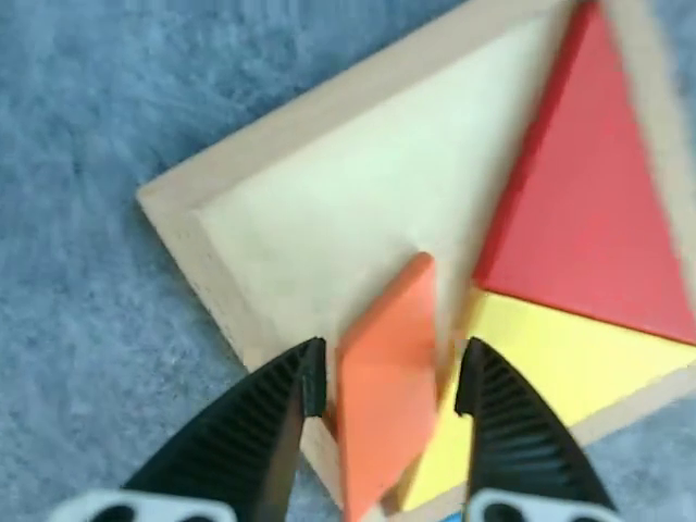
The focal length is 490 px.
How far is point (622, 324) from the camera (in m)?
0.13
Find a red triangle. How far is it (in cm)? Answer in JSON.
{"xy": [587, 218], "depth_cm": 12.4}
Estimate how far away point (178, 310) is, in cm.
12.8
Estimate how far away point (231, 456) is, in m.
0.08
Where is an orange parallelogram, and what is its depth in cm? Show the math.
Location: (381, 436)
Opposite edges: (338, 388), (435, 386)
Size in the image = √((435 - 338)² + (388 - 386)²) = 97 px
Real size ≈ 2.7 cm
Depth = focal length · real size / size in the image = 490 · 2.7 / 97 = 13.6 cm
